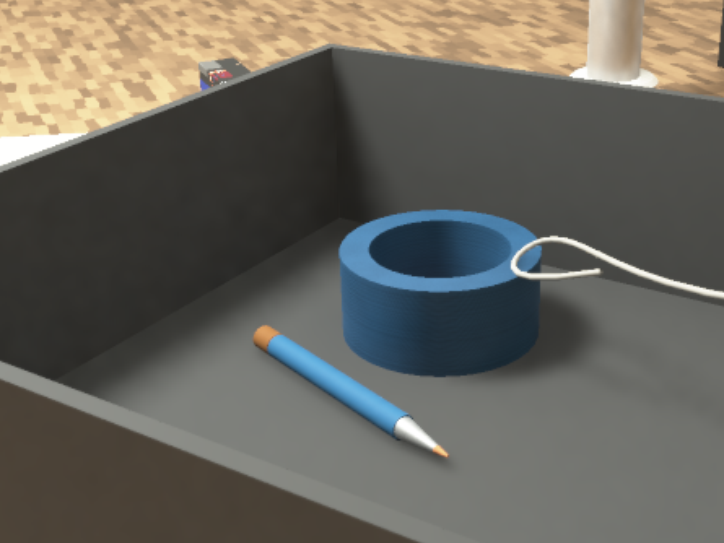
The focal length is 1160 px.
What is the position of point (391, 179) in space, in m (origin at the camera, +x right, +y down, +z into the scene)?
(0.019, -0.059, 0.750)

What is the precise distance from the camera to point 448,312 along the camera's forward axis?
1.883ft

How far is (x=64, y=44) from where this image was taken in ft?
4.183

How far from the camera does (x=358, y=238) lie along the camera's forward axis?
0.633m

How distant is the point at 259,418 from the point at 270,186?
199 millimetres

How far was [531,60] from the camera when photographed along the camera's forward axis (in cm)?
115.1

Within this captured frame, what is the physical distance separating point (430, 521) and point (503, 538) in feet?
0.104

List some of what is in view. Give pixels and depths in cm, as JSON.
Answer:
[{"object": "marker", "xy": [344, 389], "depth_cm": 56.0}]

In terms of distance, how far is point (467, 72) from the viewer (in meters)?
0.687

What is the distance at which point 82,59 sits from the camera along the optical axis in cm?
121.4

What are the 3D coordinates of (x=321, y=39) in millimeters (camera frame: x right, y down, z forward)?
(-44, -251, 1259)

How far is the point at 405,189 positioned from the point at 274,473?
1.469ft

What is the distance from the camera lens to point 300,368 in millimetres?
586

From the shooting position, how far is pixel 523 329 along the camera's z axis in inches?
23.58

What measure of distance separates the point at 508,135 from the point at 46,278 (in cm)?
27.9
